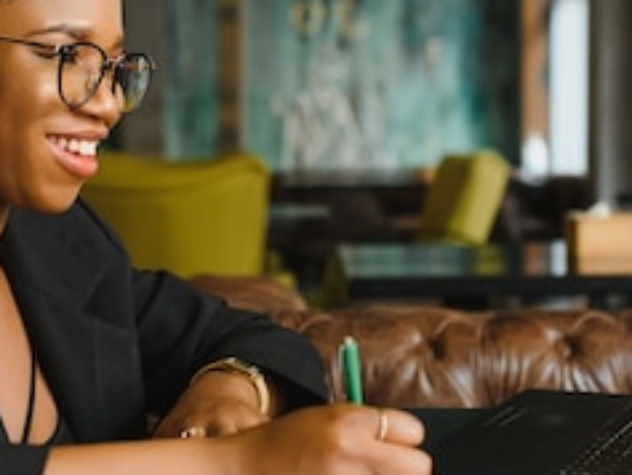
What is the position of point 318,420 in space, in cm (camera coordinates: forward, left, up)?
(103, 0, -12)

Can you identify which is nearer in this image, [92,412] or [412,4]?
[92,412]

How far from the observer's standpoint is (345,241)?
7352 mm

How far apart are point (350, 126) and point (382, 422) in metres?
11.2

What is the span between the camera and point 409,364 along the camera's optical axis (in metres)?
2.05

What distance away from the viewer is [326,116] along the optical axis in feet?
40.0

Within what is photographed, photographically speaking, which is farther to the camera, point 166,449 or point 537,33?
point 537,33

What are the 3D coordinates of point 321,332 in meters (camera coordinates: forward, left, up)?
(2.03, -0.01, -0.12)

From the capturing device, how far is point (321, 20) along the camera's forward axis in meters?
12.2

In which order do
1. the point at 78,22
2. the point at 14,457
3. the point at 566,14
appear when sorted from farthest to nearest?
the point at 566,14 → the point at 78,22 → the point at 14,457

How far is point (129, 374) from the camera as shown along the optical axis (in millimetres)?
1460

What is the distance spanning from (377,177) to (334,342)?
875 cm

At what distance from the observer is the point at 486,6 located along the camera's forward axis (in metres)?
12.3

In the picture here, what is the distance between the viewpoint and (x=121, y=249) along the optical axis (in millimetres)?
1545

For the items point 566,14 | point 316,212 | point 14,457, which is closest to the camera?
point 14,457

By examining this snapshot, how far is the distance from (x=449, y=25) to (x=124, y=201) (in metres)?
7.64

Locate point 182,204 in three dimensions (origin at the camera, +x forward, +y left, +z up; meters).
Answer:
(4.95, 0.41, 0.10)

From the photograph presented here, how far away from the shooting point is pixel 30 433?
135 centimetres

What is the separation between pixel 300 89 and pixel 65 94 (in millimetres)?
10970

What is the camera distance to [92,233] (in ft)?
4.99

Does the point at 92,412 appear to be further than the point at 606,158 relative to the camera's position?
No

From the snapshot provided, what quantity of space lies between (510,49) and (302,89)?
5.33 feet

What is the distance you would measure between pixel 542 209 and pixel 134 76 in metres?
7.56
